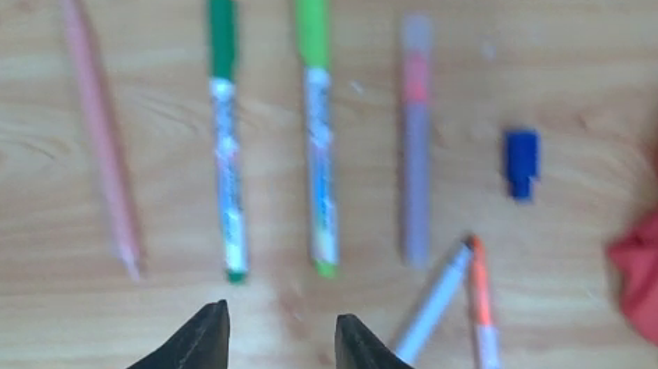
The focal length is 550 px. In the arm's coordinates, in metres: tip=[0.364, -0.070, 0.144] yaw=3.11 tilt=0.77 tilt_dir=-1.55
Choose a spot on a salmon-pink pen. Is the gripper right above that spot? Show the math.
Salmon-pink pen: pixel (80, 38)
Where the gripper would land: (296, 261)
Gap right in the image ≈ -0.109 m
Gap up in the image ≈ 0.109 m
Image right, in the arm's axes = (cos(yaw), sin(yaw)) = (cos(3.11), sin(3.11)) = (-1.000, 0.032)
Image up, in the arm's axes = (-sin(yaw), cos(yaw)) = (-0.032, -1.000)
Move = gap right * image right + gap up * image up = -0.109 * (-1.000, 0.032) + 0.109 * (-0.032, -1.000) = (0.106, -0.112) m
New position = tip + move = (0.364, -0.070) + (0.106, -0.112) = (0.470, -0.182) m
Length of the move = sqrt(0.106^2 + (-0.112)^2) = 0.154 m
Lined up (within 0.02 m)? 0.154 >= 0.02, so no
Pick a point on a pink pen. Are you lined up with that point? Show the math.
Pink pen: pixel (417, 24)
Where the gripper would land: (296, 261)
Gap right in the image ≈ 0.055 m
Gap up in the image ≈ 0.118 m
Image right, in the arm's axes = (cos(yaw), sin(yaw)) = (cos(3.11), sin(3.11)) = (-1.000, 0.032)
Image up, in the arm's axes = (-sin(yaw), cos(yaw)) = (-0.032, -1.000)
Move = gap right * image right + gap up * image up = 0.055 * (-1.000, 0.032) + 0.118 * (-0.032, -1.000) = (-0.059, -0.116) m
New position = tip + move = (0.364, -0.070) + (-0.059, -0.116) = (0.305, -0.186) m
Length of the move = sqrt((-0.059)^2 + (-0.116)^2) = 0.130 m
Lined up (within 0.02 m)? 0.130 >= 0.02, so no
